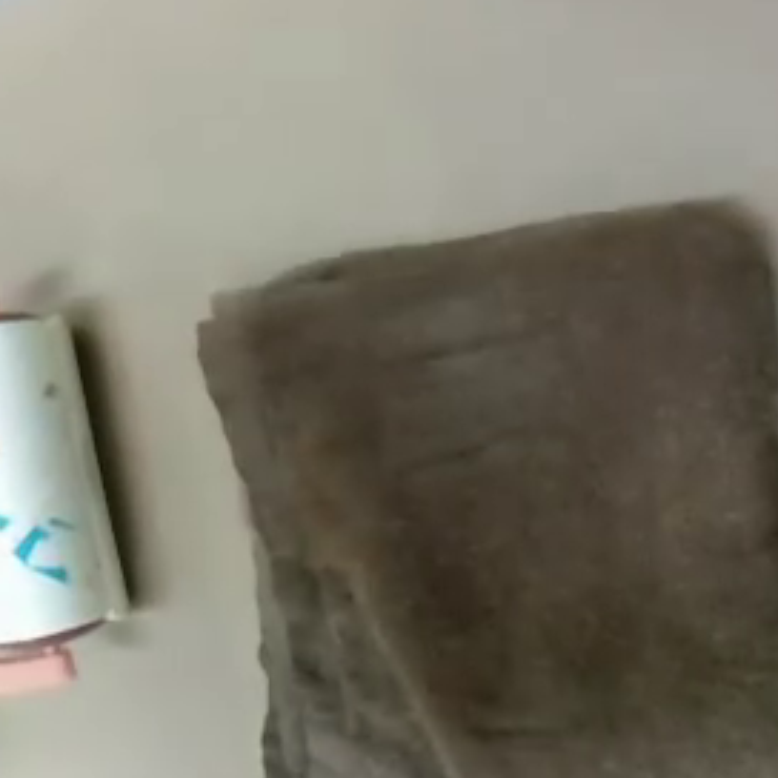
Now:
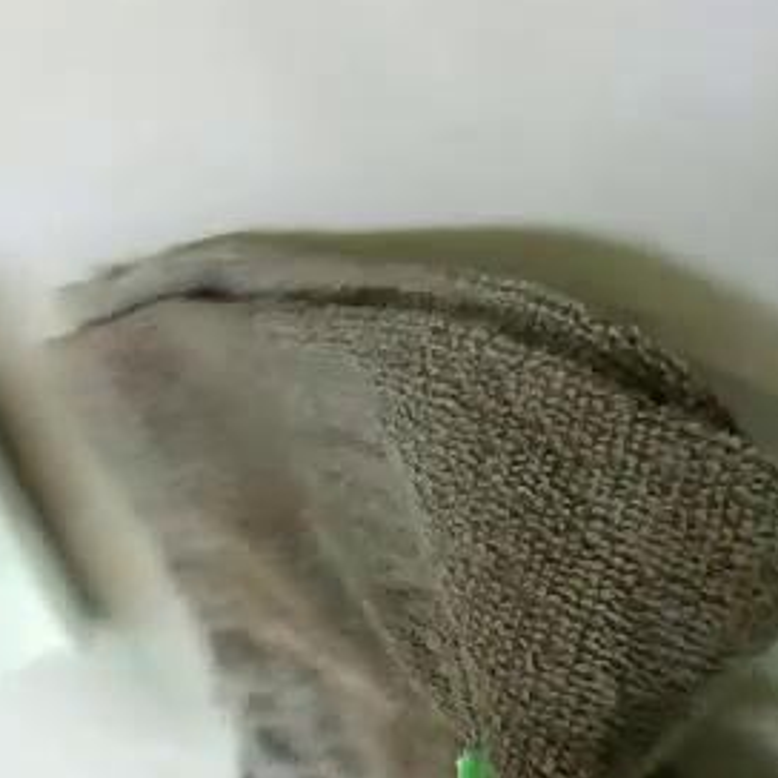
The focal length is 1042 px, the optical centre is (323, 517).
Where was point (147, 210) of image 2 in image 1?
[254, 238]
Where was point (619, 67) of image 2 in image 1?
[545, 128]
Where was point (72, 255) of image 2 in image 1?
[194, 275]
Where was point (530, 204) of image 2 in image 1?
[492, 214]
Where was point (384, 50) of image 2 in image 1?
[419, 127]
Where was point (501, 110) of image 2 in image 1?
[480, 159]
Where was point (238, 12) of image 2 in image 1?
[338, 107]
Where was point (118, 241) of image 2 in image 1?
[230, 262]
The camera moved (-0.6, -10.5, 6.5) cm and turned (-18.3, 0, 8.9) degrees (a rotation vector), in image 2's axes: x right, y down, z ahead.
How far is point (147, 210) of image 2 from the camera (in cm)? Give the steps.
Match in image 1: (254, 238)
Lens distortion: too large to triangulate
Depth: about 18.5 cm
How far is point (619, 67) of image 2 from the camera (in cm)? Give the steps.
Match in image 1: (545, 128)
Lens distortion: too large to triangulate
Depth: about 11.9 cm
